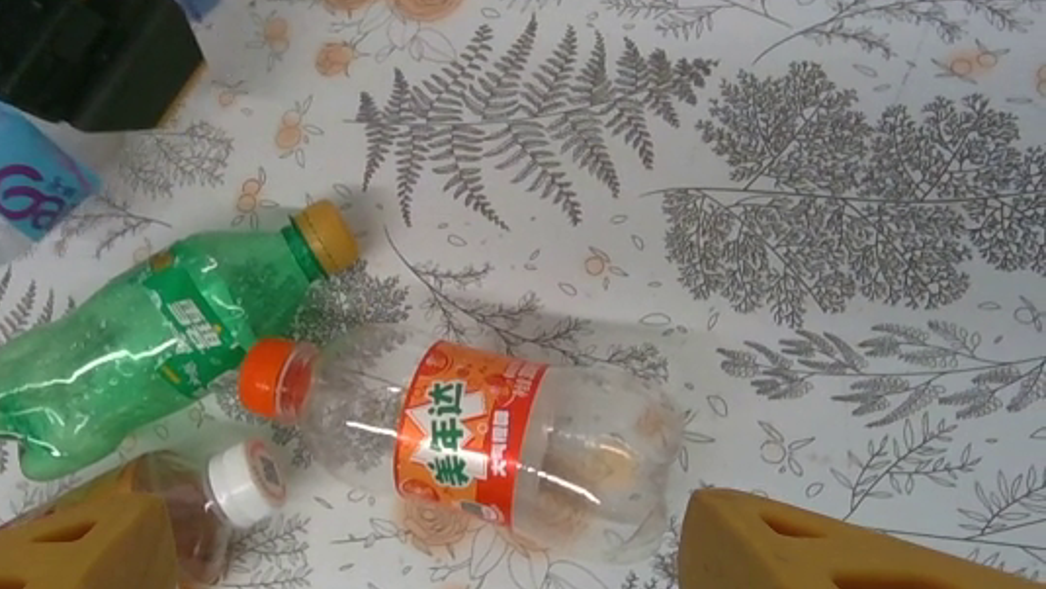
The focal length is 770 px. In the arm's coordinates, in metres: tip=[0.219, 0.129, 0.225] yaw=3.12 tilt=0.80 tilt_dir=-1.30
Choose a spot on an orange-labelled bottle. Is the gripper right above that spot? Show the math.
Orange-labelled bottle: pixel (479, 439)
Going straight down, the gripper lands at: (574, 506)
Error right in the image ≈ -0.026 m
Error up in the image ≈ 0.020 m
Image right, in the arm's axes = (cos(yaw), sin(yaw)) = (cos(3.12), sin(3.12)) = (-1.000, 0.022)
Image up, in the arm's axes = (-sin(yaw), cos(yaw)) = (-0.022, -1.000)
Move = error right · image right + error up · image up = -0.026 · (-1.000, 0.022) + 0.020 · (-0.022, -1.000) = (0.026, -0.021) m
Target = tip + move = (0.219, 0.129) + (0.026, -0.021) = (0.245, 0.108) m
Length of the move = √(0.026² + (-0.021)²) = 0.033 m
Lined up (within 0.02 m)? 0.033 ≥ 0.02, so no
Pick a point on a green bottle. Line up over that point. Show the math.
Green bottle: pixel (149, 341)
Going straight down, the gripper lands at: (574, 506)
Error right in the image ≈ -0.154 m
Error up in the image ≈ 0.060 m
Image right, in the arm's axes = (cos(yaw), sin(yaw)) = (cos(3.12), sin(3.12)) = (-1.000, 0.022)
Image up, in the arm's axes = (-sin(yaw), cos(yaw)) = (-0.022, -1.000)
Move = error right · image right + error up · image up = -0.154 · (-1.000, 0.022) + 0.060 · (-0.022, -1.000) = (0.153, -0.063) m
Target = tip + move = (0.219, 0.129) + (0.153, -0.063) = (0.372, 0.066) m
Length of the move = √(0.153² + (-0.063)²) = 0.165 m
Lined up before moving (within 0.02 m)? 0.165 ≥ 0.02, so no
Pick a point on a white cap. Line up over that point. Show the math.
White cap: pixel (247, 482)
Going straight down, the gripper lands at: (574, 506)
Error right in the image ≈ -0.118 m
Error up in the image ≈ 0.008 m
Image right, in the arm's axes = (cos(yaw), sin(yaw)) = (cos(3.12), sin(3.12)) = (-1.000, 0.022)
Image up, in the arm's axes = (-sin(yaw), cos(yaw)) = (-0.022, -1.000)
Move = error right · image right + error up · image up = -0.118 · (-1.000, 0.022) + 0.008 · (-0.022, -1.000) = (0.118, -0.011) m
Target = tip + move = (0.219, 0.129) + (0.118, -0.011) = (0.337, 0.118) m
Length of the move = √(0.118² + (-0.011)²) = 0.119 m
Lined up before moving (within 0.02 m)? 0.119 ≥ 0.02, so no
